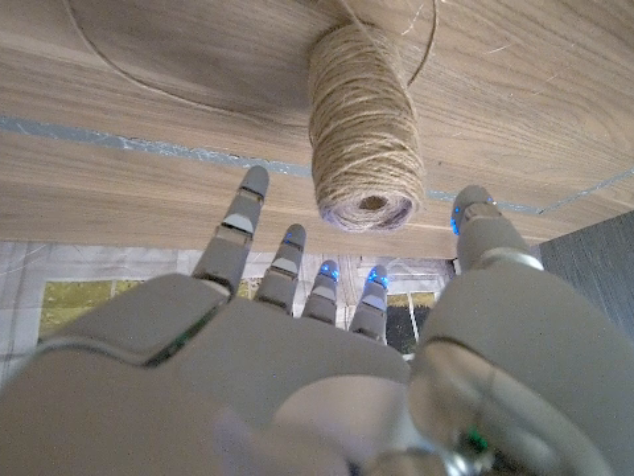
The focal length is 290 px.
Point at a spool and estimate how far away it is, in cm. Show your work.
Location: (366, 126)
Edge pixels: (309, 130), (417, 123)
Span in pixels = sqrt((417 - 309)^2 + (130 - 123)^2) = 108 px
Actual span: about 6.4 cm
Depth = focal length * actual span / span in pixels = 290 * 6.4 / 108 = 17.2 cm
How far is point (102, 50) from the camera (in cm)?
18.2
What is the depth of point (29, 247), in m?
0.40
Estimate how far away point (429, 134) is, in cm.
29.2
